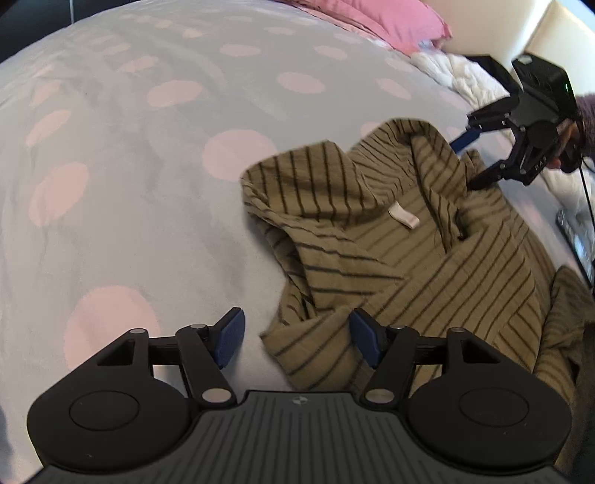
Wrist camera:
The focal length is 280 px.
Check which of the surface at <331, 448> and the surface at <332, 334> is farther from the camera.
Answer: the surface at <332, 334>
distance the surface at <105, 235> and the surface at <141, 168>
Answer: 68 mm
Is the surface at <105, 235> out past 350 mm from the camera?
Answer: no
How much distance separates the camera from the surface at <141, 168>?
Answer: 197 mm
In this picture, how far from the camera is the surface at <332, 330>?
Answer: 131 mm
